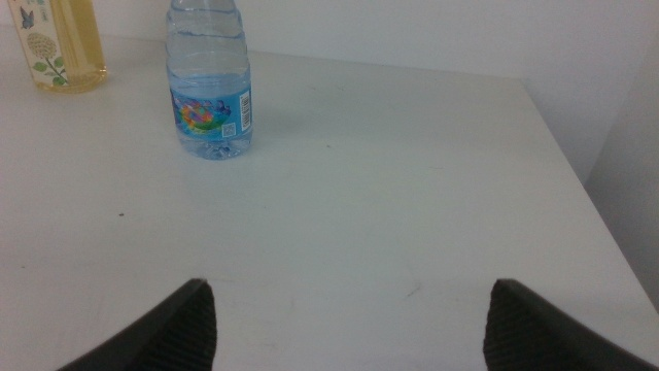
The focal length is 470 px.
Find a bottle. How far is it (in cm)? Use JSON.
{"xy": [207, 46], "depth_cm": 35.3}
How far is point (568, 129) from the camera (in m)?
0.642
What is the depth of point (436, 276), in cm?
31.5
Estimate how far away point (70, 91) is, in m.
0.480
